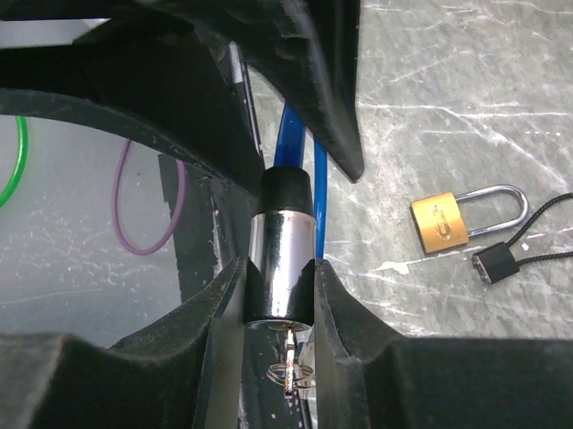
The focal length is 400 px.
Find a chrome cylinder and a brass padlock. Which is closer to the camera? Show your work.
Chrome cylinder: pixel (279, 272), depth ≈ 13.2 cm
Brass padlock: pixel (441, 228), depth ≈ 41.3 cm
Depths: 13.2 < 41.3
Answer: chrome cylinder
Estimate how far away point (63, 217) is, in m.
0.524
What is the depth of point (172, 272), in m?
0.477
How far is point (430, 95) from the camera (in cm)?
45.8
